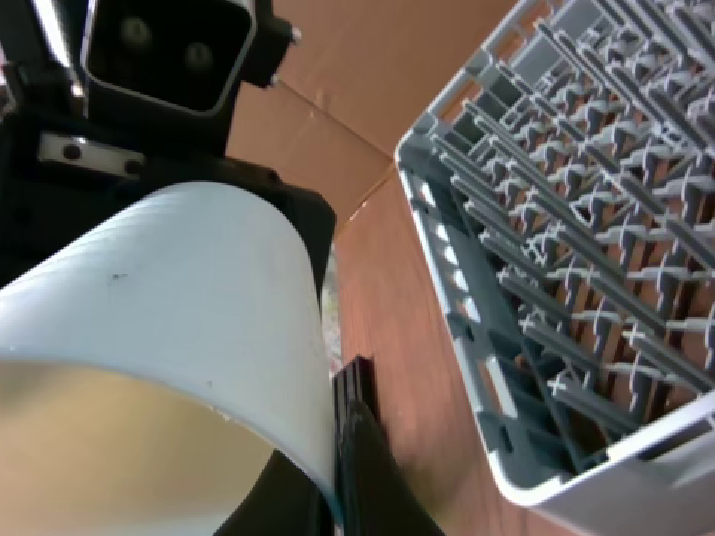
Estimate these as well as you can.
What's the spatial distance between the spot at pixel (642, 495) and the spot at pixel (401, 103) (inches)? It's about 25.2 in.
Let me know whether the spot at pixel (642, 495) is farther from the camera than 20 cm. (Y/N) Y
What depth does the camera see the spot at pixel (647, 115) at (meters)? The spot at pixel (647, 115) sits about 0.440 m away.
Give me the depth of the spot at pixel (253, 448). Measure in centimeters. Depth: 12.1 cm.
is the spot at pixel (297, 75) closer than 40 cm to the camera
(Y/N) N
